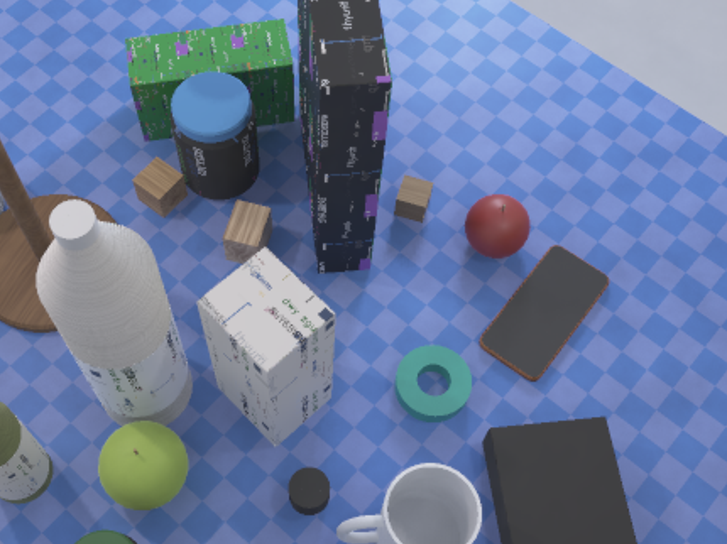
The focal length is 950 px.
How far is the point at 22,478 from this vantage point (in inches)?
31.05

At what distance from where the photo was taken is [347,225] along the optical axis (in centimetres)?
88.0

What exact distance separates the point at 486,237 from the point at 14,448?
1.558 feet

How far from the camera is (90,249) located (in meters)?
0.630

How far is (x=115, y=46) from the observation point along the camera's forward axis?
108.2 cm

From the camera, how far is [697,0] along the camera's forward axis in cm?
232.1

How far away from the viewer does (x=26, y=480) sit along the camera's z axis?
2.612 ft

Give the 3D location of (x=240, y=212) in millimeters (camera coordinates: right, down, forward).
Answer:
(-121, -59, 937)

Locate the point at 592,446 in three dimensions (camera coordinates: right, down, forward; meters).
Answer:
(0.202, 0.154, 0.844)

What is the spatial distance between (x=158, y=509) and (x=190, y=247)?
0.270m

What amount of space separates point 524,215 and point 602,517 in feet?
0.976

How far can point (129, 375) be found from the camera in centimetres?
75.3

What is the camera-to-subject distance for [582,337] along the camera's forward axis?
94.1cm

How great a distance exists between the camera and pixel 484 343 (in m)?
0.923

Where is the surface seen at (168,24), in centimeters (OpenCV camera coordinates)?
(-22.6, -28.6, 110.0)
